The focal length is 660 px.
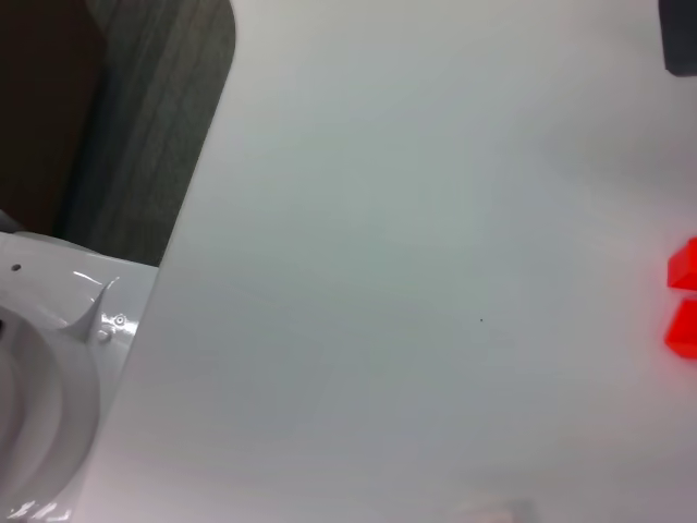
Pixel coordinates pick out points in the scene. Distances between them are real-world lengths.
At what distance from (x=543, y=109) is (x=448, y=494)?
132 mm

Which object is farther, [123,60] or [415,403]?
[123,60]

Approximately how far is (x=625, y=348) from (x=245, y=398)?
11.8 centimetres

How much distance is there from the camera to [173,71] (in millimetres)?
1098

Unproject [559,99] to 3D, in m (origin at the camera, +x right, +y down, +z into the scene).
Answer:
(0.071, -0.057, 0.231)

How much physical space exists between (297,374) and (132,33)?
1072 millimetres

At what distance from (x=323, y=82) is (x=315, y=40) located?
1.7 cm

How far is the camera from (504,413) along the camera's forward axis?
0.659ft

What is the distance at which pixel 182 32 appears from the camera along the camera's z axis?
1.12 m

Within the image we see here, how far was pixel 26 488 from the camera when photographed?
62.5 centimetres

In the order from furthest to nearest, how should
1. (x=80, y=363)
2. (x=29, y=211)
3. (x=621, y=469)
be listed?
(x=29, y=211)
(x=80, y=363)
(x=621, y=469)

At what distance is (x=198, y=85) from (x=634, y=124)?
37.86 inches

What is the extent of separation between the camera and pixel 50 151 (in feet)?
3.16

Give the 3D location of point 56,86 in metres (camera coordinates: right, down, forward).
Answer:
(-0.429, -0.255, 0.955)

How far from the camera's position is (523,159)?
22.5 centimetres

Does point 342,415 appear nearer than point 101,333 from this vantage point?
Yes

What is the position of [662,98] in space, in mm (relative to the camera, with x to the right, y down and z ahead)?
(106, -57, 230)

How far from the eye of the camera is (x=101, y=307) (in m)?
0.72

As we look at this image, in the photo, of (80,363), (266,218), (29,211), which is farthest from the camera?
(29,211)

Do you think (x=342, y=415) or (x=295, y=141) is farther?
(x=295, y=141)

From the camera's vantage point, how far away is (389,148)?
22.8cm

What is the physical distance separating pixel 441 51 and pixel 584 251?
87mm

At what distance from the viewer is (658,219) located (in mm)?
217
